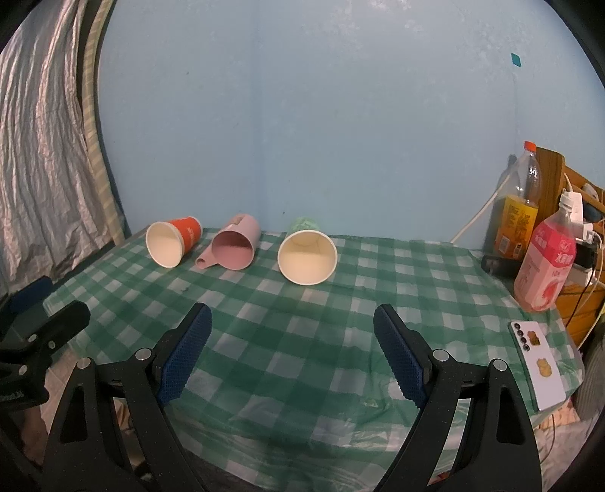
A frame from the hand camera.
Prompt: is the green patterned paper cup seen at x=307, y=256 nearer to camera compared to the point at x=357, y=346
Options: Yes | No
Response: No

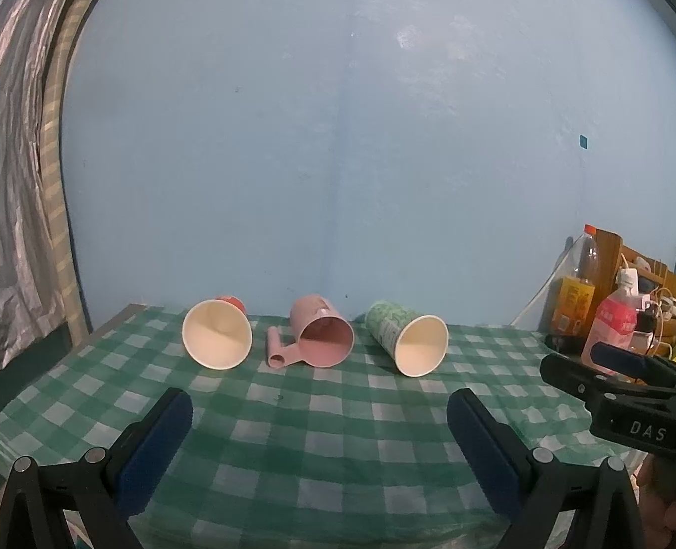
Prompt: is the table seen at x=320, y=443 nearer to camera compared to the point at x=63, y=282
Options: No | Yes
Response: Yes

